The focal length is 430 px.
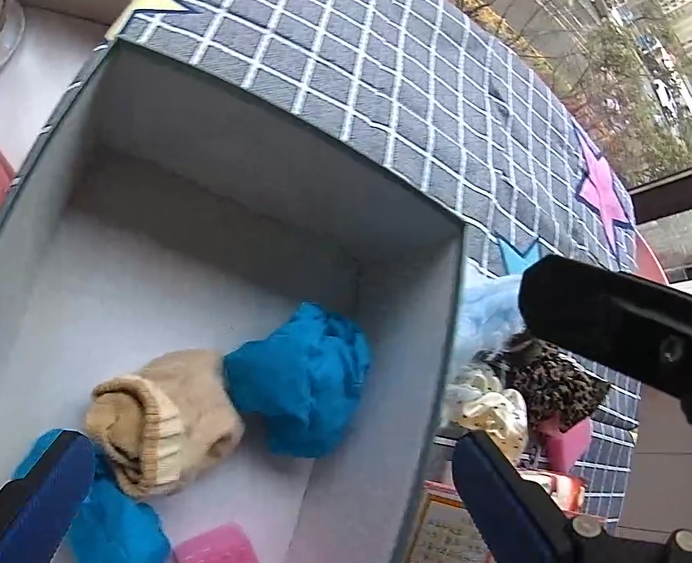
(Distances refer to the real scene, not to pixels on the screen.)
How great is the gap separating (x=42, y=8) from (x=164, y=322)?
106.0 centimetres

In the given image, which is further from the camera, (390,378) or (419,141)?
(419,141)

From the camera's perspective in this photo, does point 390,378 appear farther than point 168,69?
Yes

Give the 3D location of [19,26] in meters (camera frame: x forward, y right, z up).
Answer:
(0.657, -0.725, 0.637)

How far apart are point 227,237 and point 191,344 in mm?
71

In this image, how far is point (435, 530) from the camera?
21.0 centimetres

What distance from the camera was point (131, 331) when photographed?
0.22 m

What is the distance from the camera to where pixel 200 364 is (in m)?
0.22

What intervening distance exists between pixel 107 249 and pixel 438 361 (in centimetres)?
19.2

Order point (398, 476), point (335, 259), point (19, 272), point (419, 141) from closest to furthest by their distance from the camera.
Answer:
point (19, 272) → point (398, 476) → point (335, 259) → point (419, 141)

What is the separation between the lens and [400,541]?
0.585 feet

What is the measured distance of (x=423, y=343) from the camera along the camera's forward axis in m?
0.23

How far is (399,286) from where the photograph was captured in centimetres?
26.8

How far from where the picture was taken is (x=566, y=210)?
52.3cm

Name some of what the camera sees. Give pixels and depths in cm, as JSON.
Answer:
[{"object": "grey box", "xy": [214, 117], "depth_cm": 19.3}, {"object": "beige knitted sock", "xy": [166, 420], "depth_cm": 17.9}, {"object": "blue cloth ball", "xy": [301, 378], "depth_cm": 21.6}]

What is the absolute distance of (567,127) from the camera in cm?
57.6

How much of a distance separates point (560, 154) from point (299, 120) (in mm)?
502

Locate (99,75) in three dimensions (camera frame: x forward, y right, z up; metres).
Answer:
(0.152, -0.105, 0.096)
